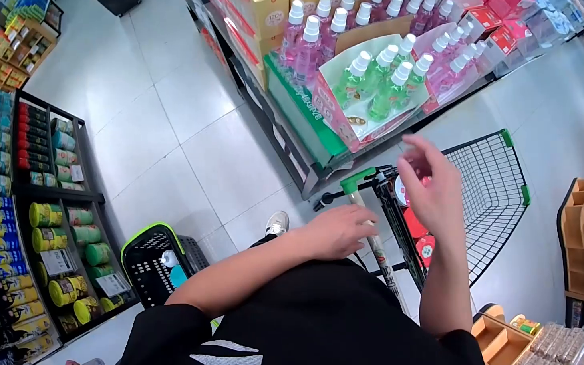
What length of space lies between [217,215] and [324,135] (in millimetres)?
1096

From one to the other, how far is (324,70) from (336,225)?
9.87 inches

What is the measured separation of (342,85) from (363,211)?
0.734ft

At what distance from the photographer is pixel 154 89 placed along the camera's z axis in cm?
147.4

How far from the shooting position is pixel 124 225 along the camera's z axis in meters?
1.373

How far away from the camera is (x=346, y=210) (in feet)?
1.362

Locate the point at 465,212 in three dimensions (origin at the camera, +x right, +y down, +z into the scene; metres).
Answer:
(0.821, 0.123, 0.946)

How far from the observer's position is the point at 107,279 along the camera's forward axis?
1066 mm

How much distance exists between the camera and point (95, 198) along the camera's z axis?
1294mm

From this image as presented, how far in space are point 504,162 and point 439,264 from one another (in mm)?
880

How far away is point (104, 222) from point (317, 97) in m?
1.599

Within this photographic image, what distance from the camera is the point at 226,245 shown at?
53.86 inches

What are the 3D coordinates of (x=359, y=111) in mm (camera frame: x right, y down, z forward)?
(128, -137, 442)

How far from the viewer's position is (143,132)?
4.863 feet

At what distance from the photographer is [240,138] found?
4.751 ft

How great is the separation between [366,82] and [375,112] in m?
0.058

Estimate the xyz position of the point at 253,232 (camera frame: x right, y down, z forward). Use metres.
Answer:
(-0.223, 0.281, 1.372)

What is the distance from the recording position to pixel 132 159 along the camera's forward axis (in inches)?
56.84
